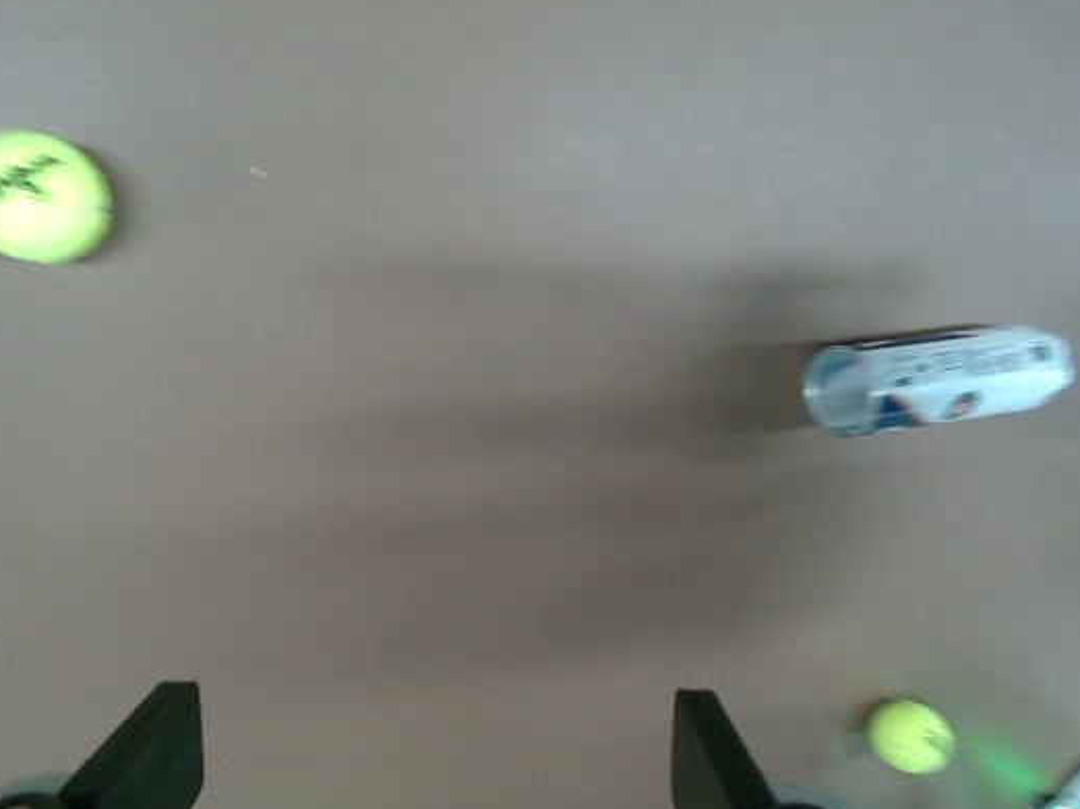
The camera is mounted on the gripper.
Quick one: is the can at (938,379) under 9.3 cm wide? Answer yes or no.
Yes.
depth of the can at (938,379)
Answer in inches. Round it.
Its depth is about 23 in.
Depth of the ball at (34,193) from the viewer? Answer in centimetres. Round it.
It's 41 cm away.
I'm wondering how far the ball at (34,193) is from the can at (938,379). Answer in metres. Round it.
It comes to 0.59 m.
